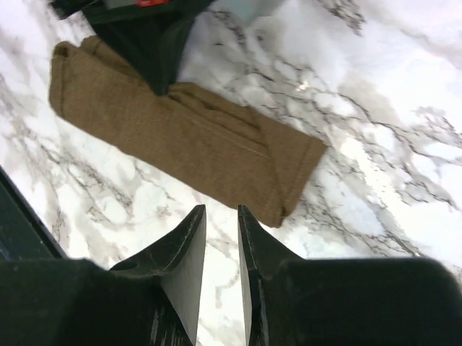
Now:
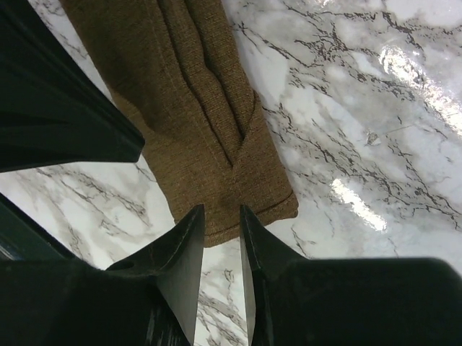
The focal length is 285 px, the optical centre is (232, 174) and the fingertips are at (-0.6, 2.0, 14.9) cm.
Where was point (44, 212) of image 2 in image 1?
[39, 193]
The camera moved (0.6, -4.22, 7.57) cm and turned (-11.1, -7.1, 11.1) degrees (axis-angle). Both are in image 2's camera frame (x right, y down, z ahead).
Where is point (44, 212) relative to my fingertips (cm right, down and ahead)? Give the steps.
Match in image 1: (39, 193)
Lens distortion: small
With the camera's turn undone = (39, 193) rotated by (11.1, 7.1, -11.1) degrees = (89, 169)
Parallax in x = 89 − 44 = 45 px
Pixels from centre = 89 − 232 = -143 px
Depth = (focal length × move right − pixels from centre × move ahead) / parallax = (285 × 0.6 − (-143) × 7.57) / 45 = (171 − (-1082.51)) / 45 = 1253.51 / 45 = 27.9 cm
Right of the camera ≈ -18.8 cm
Down from the camera ≈ 3.8 cm
Offset = (right, down, depth) − fingertips = (-18.8, 3.8, 27.9) − (-0.6, 2.0, 14.9) = (-18.2, 1.8, 13.0) cm
Would closing now pinch that exact spot? no
